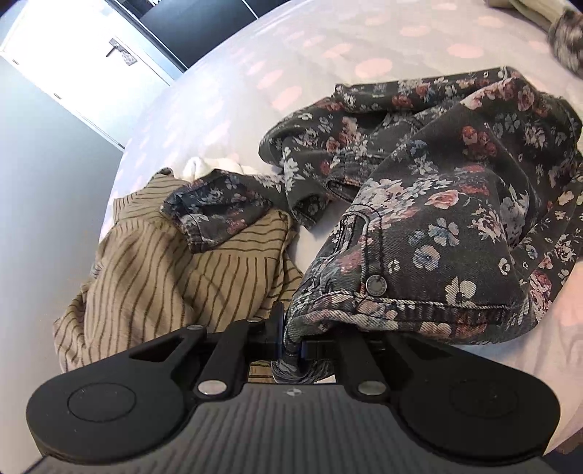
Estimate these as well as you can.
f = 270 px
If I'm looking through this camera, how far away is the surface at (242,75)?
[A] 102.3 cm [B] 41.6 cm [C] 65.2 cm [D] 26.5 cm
[C] 65.2 cm
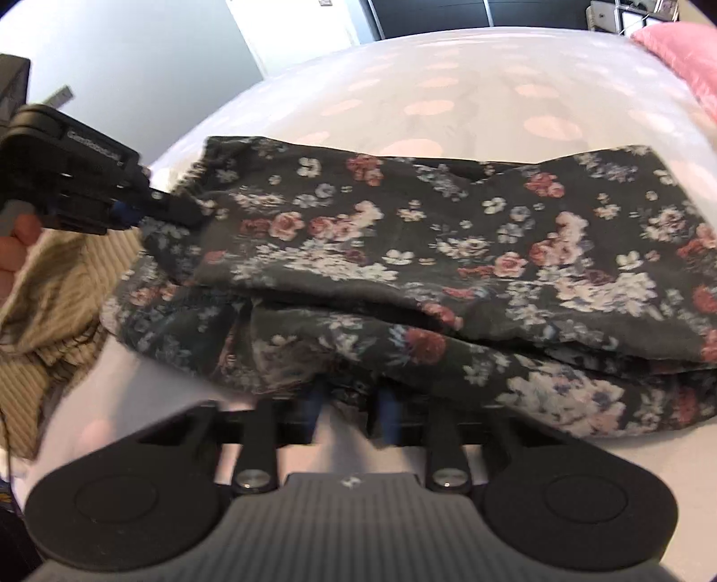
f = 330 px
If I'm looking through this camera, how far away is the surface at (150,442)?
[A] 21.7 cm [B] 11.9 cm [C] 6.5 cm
[C] 6.5 cm
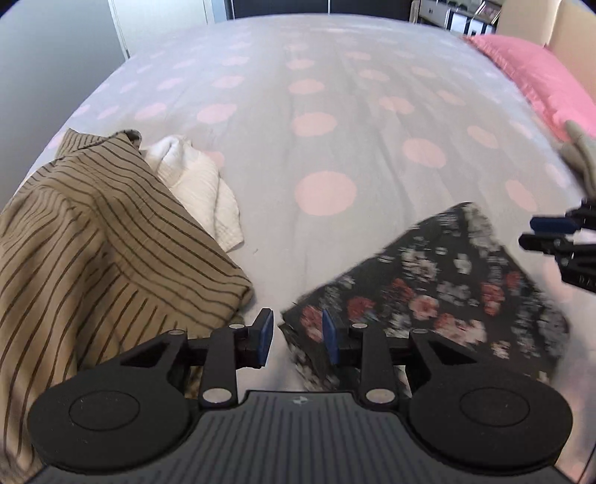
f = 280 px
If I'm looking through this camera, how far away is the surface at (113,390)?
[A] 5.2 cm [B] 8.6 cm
[A] 5.2 cm
